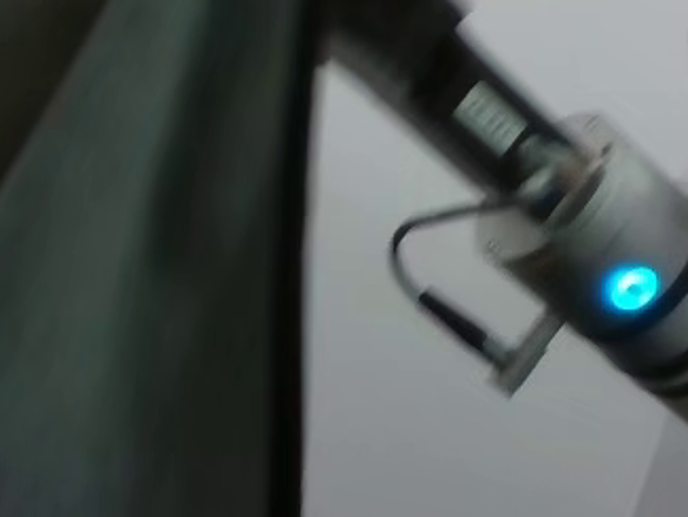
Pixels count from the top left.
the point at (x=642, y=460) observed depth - 83.3 cm
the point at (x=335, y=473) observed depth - 85.8 cm
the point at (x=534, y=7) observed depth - 87.7 cm
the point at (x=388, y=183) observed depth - 87.9 cm
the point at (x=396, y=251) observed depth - 85.7 cm
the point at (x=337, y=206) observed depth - 88.1 cm
